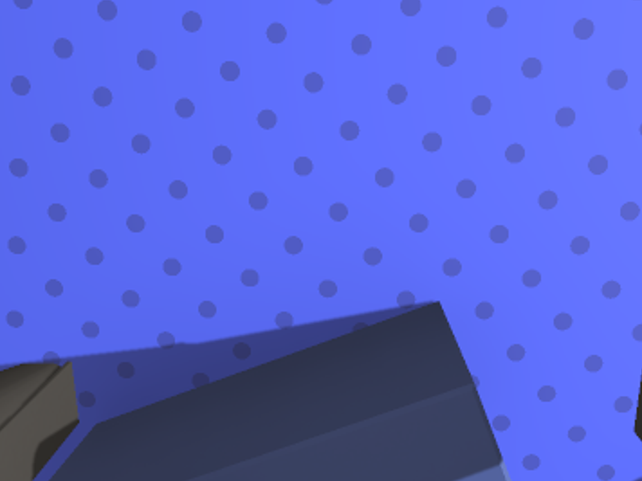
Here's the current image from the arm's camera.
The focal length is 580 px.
* **real distance the block seen at column 289, row 469 to pixel column 599, row 136:** 9.6 cm
* **camera range to the block seen at column 289, row 469:** 10.0 cm
* **pixel column 73, row 56 distance from lens:** 13.0 cm
* **direct distance pixel column 73, row 56–pixel column 498, row 49:** 9.4 cm
* **pixel column 356, row 18 camera depth:** 12.5 cm
